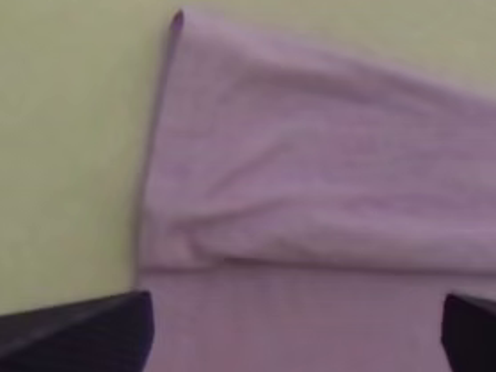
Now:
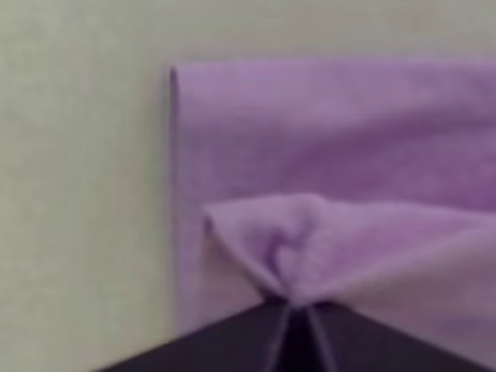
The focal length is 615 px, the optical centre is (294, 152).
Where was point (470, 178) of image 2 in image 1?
[350, 126]
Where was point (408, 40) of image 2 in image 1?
[320, 41]
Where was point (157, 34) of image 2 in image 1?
out of view
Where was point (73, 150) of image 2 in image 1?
[101, 47]
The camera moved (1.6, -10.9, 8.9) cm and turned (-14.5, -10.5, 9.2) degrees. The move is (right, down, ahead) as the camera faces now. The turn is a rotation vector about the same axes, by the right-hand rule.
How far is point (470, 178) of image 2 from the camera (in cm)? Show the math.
Match in image 1: (350, 126)
Lens distortion: small
With the camera's turn undone = (350, 126) rotated by (14.5, 10.5, -9.2) degrees = (454, -58)
Shift in y = -58 - 178 = -236 px
Pixels from centre = -58 - 152 = -210 px
Depth = (focal length * move down - pixels from centre * move ahead) / shift = (615 * (-10.9) - (-210) * 8.9) / (-236) = (-6703.5 - (-1869)) / (-236) = -4834.5 / (-236) = 20.5 cm
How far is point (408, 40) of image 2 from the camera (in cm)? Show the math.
Match in image 1: (320, 41)
Lens distortion: small
With the camera's turn undone = (320, 41) rotated by (14.5, 10.5, -9.2) degrees = (409, -149)
Shift in y = -149 - 40 = -189 px
Pixels from centre = -149 - 152 = -301 px
Depth = (focal length * move down - pixels from centre * move ahead) / shift = (615 * (-10.9) - (-301) * 8.9) / (-189) = (-6703.5 - (-2678.9)) / (-189) = -4024.6 / (-189) = 21.3 cm
